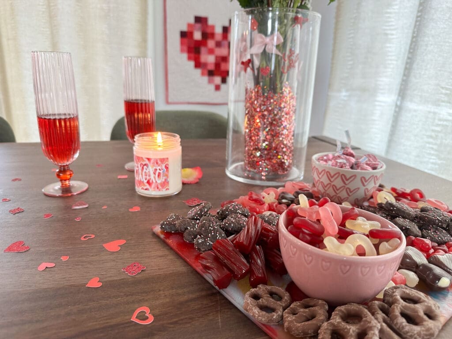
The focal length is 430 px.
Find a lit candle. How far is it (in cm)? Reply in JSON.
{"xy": [157, 164], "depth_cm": 62.4}
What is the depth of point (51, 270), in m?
0.449
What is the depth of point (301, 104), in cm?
75.7
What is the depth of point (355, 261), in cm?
38.3
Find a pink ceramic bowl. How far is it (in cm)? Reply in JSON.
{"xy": [338, 267], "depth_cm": 38.6}
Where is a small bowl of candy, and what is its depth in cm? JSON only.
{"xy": [339, 251], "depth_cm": 39.4}
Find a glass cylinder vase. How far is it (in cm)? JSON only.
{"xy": [270, 93], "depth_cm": 69.6}
